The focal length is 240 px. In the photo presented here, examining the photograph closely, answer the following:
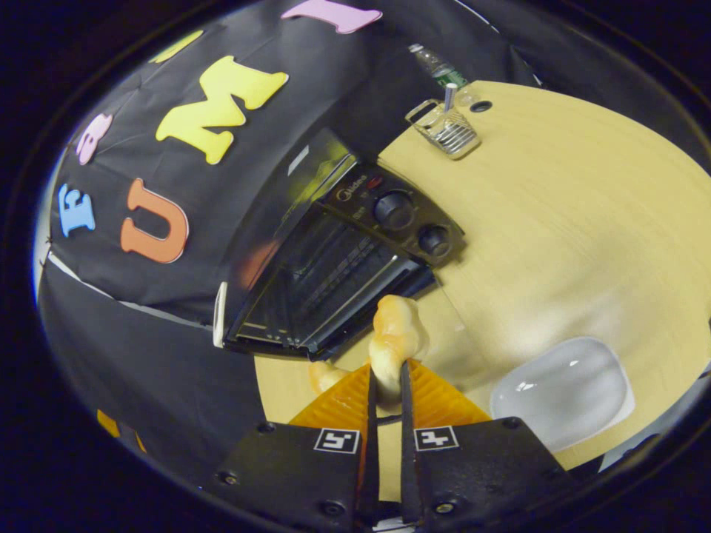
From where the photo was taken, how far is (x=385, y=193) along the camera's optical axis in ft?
0.643

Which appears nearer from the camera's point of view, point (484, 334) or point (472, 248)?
point (484, 334)

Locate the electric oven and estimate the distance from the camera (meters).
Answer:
[324, 281], 0.394 meters

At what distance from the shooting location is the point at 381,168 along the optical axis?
0.586 ft

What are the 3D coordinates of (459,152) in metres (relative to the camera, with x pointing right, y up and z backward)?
(0.165, 0.217, -0.323)

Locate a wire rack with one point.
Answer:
(444, 129)

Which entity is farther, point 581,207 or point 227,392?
point 227,392

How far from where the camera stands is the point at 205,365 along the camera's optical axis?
2.572 feet

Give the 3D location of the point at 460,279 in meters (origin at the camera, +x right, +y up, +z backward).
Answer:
(0.131, -0.018, -0.278)

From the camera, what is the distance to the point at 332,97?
1.524 ft

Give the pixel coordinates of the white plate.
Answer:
[565,392]

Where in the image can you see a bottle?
(435,66)

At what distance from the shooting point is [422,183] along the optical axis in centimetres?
39.1

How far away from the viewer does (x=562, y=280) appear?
17.5 centimetres

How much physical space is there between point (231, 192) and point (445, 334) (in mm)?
684

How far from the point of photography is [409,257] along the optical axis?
0.274 meters

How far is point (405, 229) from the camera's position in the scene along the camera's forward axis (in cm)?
23.4

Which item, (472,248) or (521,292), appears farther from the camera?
(472,248)

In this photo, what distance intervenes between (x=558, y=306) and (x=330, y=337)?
12.81 inches

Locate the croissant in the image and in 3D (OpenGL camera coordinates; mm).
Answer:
(395, 340), at (23, -50, -133)

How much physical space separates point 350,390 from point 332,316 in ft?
0.814

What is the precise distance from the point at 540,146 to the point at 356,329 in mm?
432
